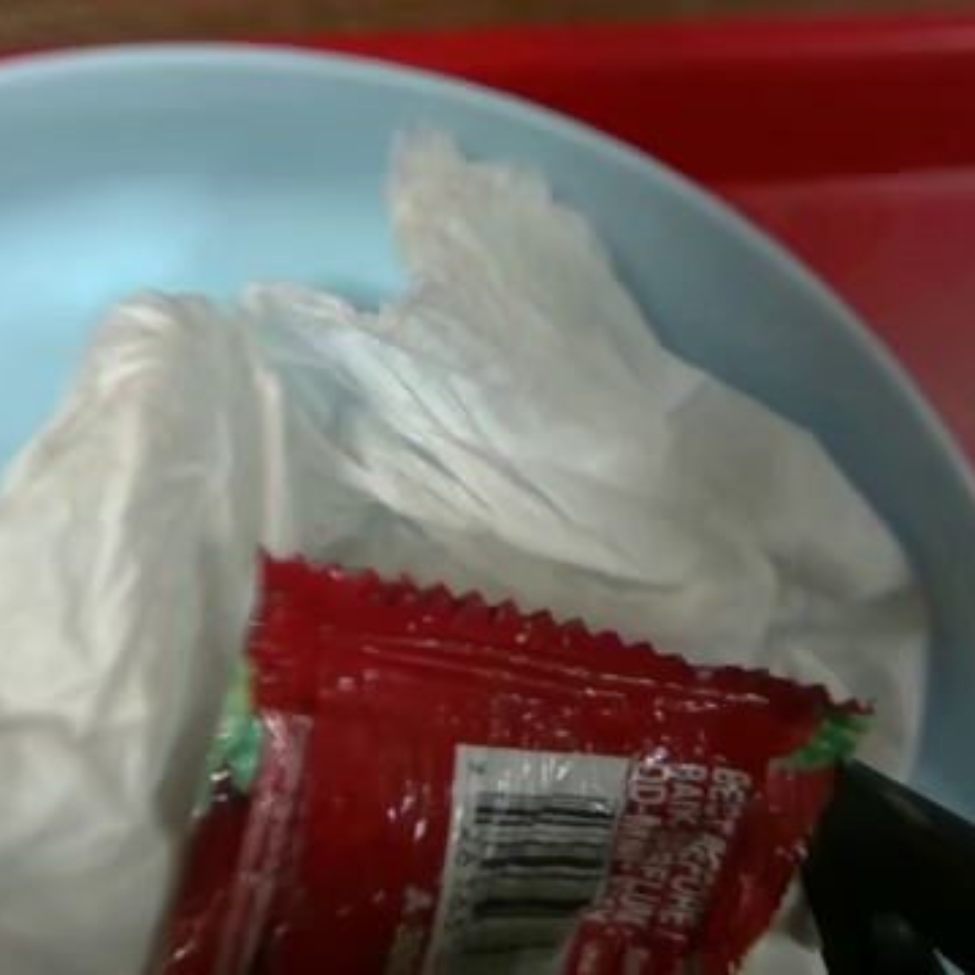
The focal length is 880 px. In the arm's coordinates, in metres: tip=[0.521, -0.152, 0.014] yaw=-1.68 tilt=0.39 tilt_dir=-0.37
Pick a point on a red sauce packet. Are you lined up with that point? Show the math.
Red sauce packet: at (515, 797)
Where the gripper would land: (374, 801)
Error right in the picture ≈ 0.009 m
Error up in the picture ≈ 0.012 m
Picture right, in the arm's axes = (cos(yaw), sin(yaw)) = (cos(-1.68), sin(-1.68)) = (-0.109, -0.994)
Picture up, in the arm's axes = (-sin(yaw), cos(yaw)) = (0.994, -0.109)
Move = error right × picture right + error up × picture up = 0.009 × (-0.109, -0.994) + 0.012 × (0.994, -0.109) = (0.011, -0.010) m
Target = tip + move = (0.521, -0.152) + (0.011, -0.010) = (0.532, -0.162) m
Distance to move = √(0.011² + (-0.010)²) = 0.015 m
Lined up (within 0.02 m)? 0.015 < 0.02, so yes
